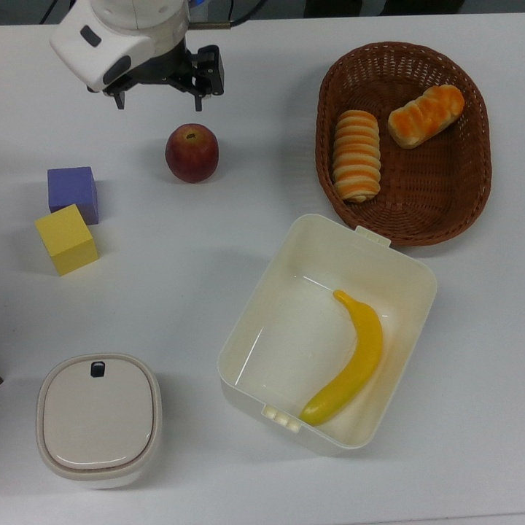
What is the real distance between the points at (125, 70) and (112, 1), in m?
0.118
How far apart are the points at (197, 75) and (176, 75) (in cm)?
4.2
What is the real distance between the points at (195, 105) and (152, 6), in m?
0.223
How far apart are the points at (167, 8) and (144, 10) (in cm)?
2.1
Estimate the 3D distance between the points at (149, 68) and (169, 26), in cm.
7.0
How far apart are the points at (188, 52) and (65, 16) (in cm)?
14.7
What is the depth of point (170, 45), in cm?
59.8
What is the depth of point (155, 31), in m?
0.567
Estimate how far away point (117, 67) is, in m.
0.581
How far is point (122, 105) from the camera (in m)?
0.768
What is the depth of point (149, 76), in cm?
64.5
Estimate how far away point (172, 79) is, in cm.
68.7
